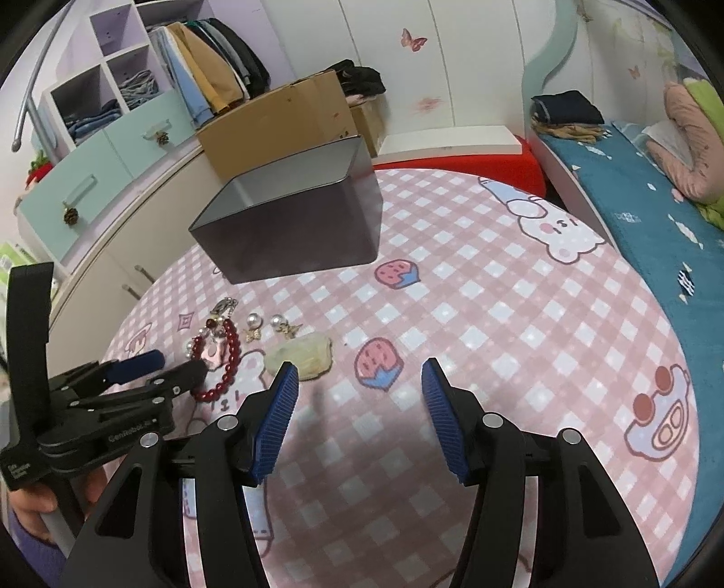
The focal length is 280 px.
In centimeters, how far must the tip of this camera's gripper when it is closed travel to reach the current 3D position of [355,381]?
2.1

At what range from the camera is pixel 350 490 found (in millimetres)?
111

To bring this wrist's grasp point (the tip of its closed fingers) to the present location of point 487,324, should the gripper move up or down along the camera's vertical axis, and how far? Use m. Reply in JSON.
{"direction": "up", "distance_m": 0.024}

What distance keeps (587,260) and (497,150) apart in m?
1.101

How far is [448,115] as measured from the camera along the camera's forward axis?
114.4cm

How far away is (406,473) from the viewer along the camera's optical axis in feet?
0.359

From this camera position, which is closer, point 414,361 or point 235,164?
point 414,361

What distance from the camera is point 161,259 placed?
0.708 metres

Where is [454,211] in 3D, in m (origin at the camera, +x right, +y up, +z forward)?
(0.081, 0.075, 0.215)

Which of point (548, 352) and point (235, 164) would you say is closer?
point (548, 352)

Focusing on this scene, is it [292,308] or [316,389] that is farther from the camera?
[292,308]

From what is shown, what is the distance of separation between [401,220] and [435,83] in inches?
51.78

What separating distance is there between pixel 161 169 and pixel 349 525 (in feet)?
3.680

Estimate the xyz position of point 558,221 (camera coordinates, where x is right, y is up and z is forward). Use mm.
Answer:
(160, 63, 174)

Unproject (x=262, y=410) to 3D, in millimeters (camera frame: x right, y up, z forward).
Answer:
(-32, -36, 85)

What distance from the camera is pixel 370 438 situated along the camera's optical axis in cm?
12.6

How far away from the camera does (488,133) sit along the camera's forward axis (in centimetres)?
103.7

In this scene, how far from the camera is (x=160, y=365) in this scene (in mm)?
200

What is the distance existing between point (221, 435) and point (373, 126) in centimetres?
130.8

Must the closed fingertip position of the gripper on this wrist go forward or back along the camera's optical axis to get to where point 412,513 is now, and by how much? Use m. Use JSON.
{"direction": "back", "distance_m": 0.033}

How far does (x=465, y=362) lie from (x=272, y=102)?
0.816 meters

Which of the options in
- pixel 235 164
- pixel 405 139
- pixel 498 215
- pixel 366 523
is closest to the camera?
pixel 366 523

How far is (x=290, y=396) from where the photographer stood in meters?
0.109

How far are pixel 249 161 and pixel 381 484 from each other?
0.963 meters

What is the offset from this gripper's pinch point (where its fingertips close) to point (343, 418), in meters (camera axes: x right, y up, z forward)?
(-0.008, -0.025, 0.007)

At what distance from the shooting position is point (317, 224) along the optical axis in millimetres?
182

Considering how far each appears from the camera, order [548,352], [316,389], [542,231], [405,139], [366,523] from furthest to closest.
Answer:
[405,139]
[542,231]
[316,389]
[548,352]
[366,523]
